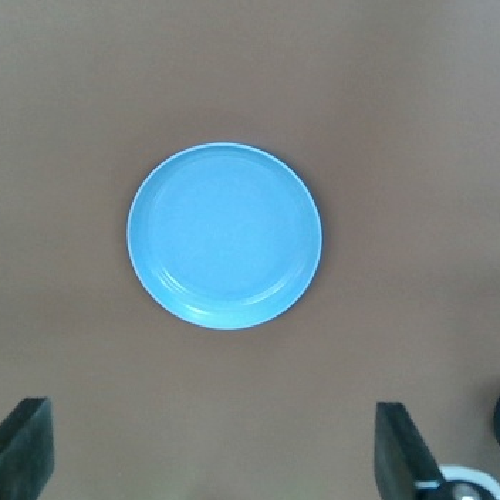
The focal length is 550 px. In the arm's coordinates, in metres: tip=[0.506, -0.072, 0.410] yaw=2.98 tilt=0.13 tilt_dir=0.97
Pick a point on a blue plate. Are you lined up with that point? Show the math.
Blue plate: at (225, 223)
Where the gripper would land: (262, 181)
Offset right in the image ≈ -0.039 m
Offset up in the image ≈ -0.046 m
Image right, in the arm's axes = (cos(yaw), sin(yaw)) = (cos(2.98), sin(2.98)) = (-0.987, 0.161)
Image up, in the arm's axes = (-sin(yaw), cos(yaw)) = (-0.161, -0.987)
Move = offset right · image right + offset up · image up = -0.039 · (-0.987, 0.161) + (-0.046) · (-0.161, -0.987) = (0.046, 0.039) m
Target = tip + move = (0.506, -0.072) + (0.046, 0.039) = (0.552, -0.033) m
Length of the move = √(0.046² + 0.039²) = 0.060 m
Lined up (within 0.02 m)? 0.060 ≥ 0.02, so no
